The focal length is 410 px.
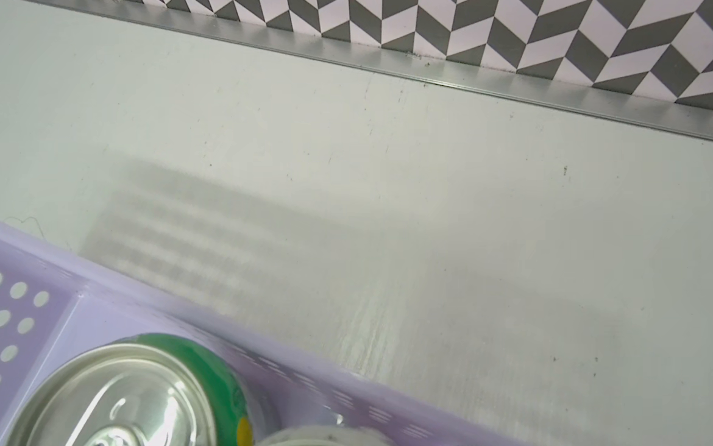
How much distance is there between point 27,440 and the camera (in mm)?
96

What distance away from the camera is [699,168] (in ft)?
0.901

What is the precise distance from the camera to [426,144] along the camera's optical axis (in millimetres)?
280

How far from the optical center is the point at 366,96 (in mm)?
299

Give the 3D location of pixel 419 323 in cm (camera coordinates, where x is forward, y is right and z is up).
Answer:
(22.9, 3.3, -5.2)

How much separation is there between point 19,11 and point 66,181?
0.669 ft

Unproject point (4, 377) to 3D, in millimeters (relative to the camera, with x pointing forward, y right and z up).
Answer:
(197, -192, -79)

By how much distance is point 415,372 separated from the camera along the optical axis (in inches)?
8.61

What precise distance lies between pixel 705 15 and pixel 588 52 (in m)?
0.052

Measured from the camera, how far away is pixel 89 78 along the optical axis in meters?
0.307

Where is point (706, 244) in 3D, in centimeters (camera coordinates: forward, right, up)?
(25.1, 18.9, -1.1)

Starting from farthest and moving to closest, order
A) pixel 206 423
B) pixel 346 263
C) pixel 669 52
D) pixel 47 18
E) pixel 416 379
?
pixel 47 18 → pixel 669 52 → pixel 346 263 → pixel 416 379 → pixel 206 423

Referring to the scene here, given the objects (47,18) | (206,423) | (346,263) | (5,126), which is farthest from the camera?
(47,18)

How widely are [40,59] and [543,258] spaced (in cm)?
40.6

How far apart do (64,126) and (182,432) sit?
28.3cm

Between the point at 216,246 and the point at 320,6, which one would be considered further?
the point at 320,6

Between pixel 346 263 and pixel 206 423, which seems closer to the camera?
pixel 206 423

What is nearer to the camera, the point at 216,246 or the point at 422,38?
the point at 216,246

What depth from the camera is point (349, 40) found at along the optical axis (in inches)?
11.95

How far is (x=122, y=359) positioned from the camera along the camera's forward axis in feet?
0.353

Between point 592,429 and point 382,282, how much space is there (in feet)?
0.384

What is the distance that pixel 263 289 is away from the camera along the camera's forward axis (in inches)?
9.29

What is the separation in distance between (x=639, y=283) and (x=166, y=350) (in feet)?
0.794
